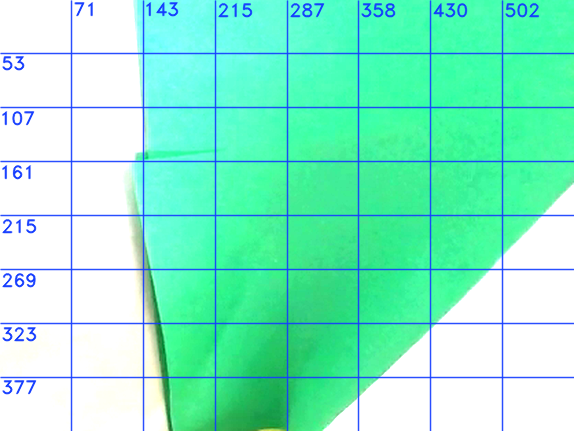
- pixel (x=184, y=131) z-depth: 3 in
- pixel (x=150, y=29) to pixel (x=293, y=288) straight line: 2 in
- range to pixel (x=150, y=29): 3 in
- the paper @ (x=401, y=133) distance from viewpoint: 4 in
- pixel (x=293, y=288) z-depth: 4 in
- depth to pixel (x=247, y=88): 3 in
